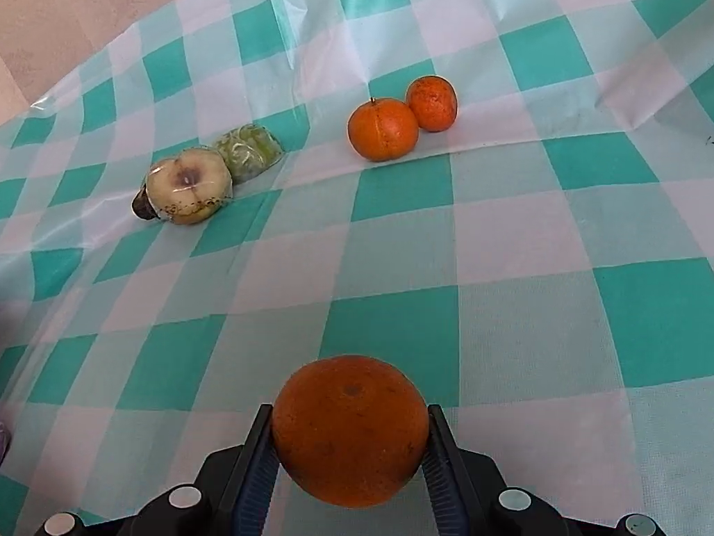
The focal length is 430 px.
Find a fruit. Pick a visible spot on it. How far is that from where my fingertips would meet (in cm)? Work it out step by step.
Where the fingertips would meet: pixel (354, 431), depth ≈ 12.9 cm
Fruit: pixel (349, 420), depth ≈ 9.9 cm
Forward = object depth - fingertip depth = 9.9 - 12.9 = -3.0 cm
Right of the fingertips ≈ -0.1 cm
Down from the fingertips ≈ -1.1 cm
Straight-line distance = sqrt(forward^2 + right^2 + down^2) = sqrt((-3.0)^2 + (-0.1)^2 + (-1.1)^2) = 3.2 cm
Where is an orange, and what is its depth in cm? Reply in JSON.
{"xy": [434, 103], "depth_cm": 24.8}
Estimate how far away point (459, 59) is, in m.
0.277
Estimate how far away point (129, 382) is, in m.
0.207
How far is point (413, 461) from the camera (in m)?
0.104
